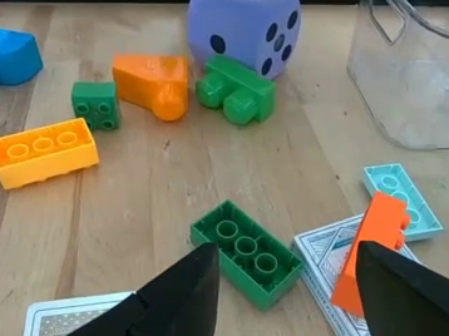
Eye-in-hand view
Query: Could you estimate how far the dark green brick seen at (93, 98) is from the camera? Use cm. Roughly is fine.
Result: 30 cm from the camera.
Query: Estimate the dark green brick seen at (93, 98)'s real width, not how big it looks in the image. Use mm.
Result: Probably around 33 mm.
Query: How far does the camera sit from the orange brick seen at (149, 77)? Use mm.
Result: It's roughly 326 mm from the lens.
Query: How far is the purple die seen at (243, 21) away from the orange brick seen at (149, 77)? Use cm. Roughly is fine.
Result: My estimate is 9 cm.
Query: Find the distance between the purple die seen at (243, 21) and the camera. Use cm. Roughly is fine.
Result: Roughly 34 cm from the viewpoint.
